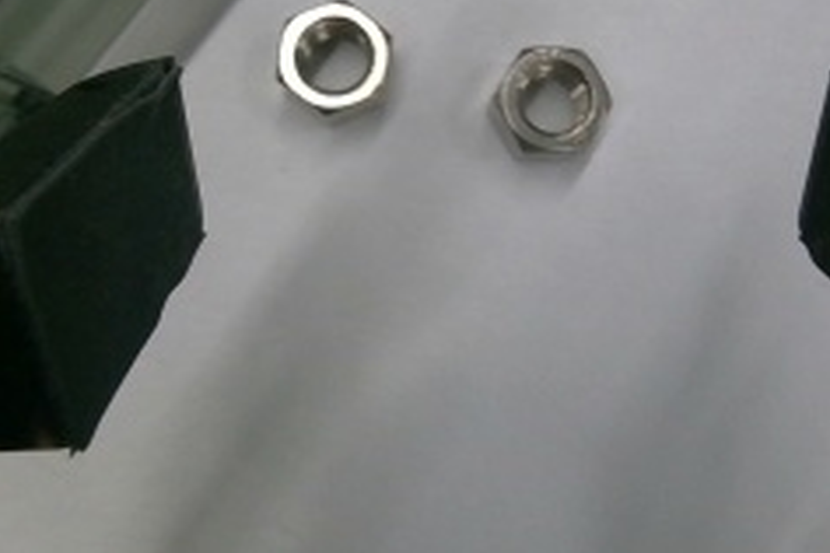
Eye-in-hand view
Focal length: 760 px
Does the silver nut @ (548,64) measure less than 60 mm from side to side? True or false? true
